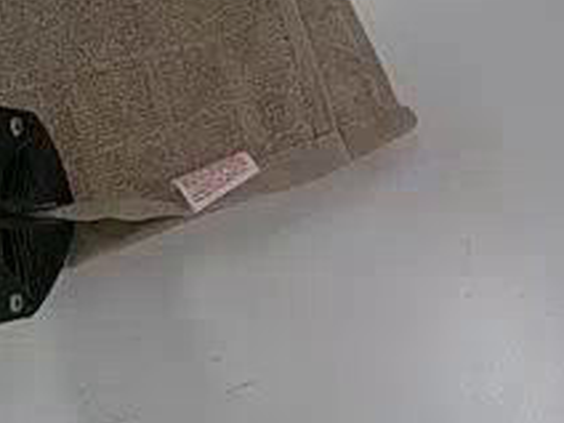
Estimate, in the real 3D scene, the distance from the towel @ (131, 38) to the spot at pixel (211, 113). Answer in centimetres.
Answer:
4.3 cm
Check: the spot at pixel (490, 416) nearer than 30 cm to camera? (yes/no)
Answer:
yes
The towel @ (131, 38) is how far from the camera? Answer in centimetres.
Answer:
22.5 cm
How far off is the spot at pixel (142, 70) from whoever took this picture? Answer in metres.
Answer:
0.223 m
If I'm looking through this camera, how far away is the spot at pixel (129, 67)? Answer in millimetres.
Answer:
222 mm
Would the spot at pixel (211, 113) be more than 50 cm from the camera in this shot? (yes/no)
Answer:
no
